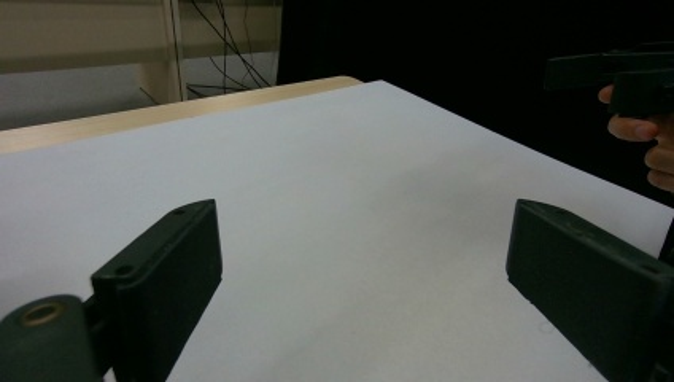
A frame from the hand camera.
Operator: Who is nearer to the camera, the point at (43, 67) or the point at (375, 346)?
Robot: the point at (375, 346)
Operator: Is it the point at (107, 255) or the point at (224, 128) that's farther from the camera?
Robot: the point at (224, 128)
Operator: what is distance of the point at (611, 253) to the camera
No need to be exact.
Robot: ~6 cm
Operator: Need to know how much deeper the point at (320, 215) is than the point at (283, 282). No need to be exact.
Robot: ~7 cm
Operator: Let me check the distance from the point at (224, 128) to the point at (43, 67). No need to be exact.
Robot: ~135 cm
